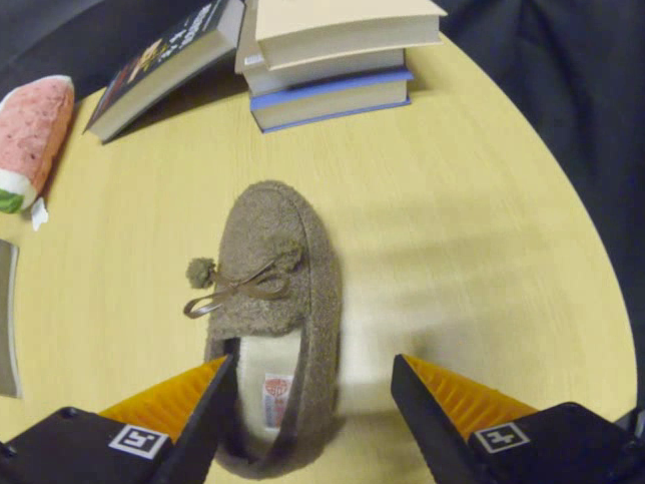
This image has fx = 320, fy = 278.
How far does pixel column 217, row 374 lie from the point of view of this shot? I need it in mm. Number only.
126
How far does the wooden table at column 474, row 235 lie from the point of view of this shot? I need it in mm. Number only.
240
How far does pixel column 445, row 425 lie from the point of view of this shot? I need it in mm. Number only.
83
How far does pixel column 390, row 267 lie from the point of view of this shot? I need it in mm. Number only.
244
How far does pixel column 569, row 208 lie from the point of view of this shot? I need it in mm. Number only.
231
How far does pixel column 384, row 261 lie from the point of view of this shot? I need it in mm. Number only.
246
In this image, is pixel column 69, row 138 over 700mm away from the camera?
no
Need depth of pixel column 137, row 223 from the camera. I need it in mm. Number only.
303
